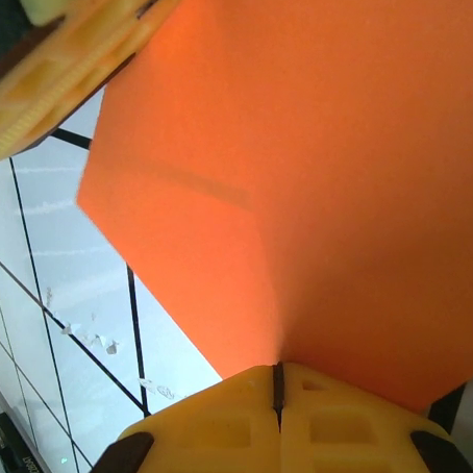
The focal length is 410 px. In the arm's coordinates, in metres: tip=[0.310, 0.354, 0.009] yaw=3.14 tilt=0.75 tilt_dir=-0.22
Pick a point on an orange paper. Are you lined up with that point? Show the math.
Orange paper: at (349, 179)
Where the gripper would land, going straight down: (287, 383)
Offset right in the image ≈ 0.015 m
Offset up in the image ≈ 0.049 m
Image right, in the arm's axes = (cos(yaw), sin(yaw)) = (cos(3.14), sin(3.14)) = (-1.000, 0.002)
Image up, in the arm's axes = (-sin(yaw), cos(yaw)) = (-0.002, -1.000)
Move = offset right × image right + offset up × image up = 0.015 × (-1.000, 0.002) + 0.049 × (-0.002, -1.000) = (-0.015, -0.049) m
Goal = tip + move = (0.310, 0.354) + (-0.015, -0.049) = (0.295, 0.305) m
Length of the move = √((-0.015)² + (-0.049)²) = 0.051 m
Lined up (within 0.02 m)? 0.051 ≥ 0.02, so no
